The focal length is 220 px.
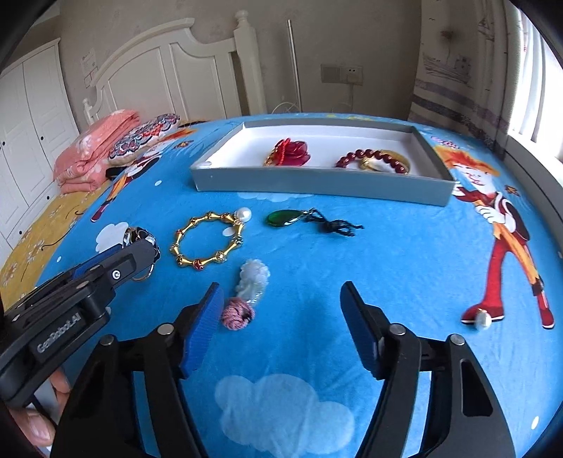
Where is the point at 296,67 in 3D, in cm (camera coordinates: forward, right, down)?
(67.7, 5.4, -65.7)

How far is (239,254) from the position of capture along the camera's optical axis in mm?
179

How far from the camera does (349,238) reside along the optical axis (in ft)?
0.579

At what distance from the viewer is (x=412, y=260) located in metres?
0.151

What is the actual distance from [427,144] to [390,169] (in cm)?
7.9

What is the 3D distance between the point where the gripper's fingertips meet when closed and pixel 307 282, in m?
0.029

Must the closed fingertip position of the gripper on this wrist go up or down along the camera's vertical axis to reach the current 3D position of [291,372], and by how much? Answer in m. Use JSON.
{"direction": "down", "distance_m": 0.046}

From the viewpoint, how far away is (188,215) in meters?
0.225

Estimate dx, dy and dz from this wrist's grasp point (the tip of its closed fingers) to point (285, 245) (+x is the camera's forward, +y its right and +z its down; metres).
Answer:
(0.050, 0.001, -0.026)

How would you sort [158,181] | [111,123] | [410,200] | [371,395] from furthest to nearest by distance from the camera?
[111,123] > [158,181] > [410,200] > [371,395]

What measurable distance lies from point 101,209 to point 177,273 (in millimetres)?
274

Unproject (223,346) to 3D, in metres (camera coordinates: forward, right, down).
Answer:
(0.125, -0.039, 0.075)

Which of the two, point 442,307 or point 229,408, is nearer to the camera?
point 229,408

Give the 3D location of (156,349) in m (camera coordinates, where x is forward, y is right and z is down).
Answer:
(0.060, -0.045, 0.042)

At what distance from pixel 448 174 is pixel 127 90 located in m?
1.583

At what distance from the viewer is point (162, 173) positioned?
0.323 meters

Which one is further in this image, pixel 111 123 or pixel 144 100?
pixel 144 100

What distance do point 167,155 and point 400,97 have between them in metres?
0.919

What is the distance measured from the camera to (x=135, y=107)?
96.5 centimetres

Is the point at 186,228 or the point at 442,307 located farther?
the point at 186,228

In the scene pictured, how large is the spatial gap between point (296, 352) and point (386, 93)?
39.31 inches

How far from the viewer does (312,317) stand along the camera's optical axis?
0.134 m

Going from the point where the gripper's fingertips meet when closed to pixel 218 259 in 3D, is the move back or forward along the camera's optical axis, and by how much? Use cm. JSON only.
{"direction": "forward", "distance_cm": 4.1}

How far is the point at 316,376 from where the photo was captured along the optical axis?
0.350 ft

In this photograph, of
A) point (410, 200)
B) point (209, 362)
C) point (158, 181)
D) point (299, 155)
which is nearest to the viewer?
point (209, 362)

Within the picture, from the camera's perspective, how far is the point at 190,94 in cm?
87.9

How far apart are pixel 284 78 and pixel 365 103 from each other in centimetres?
37.4
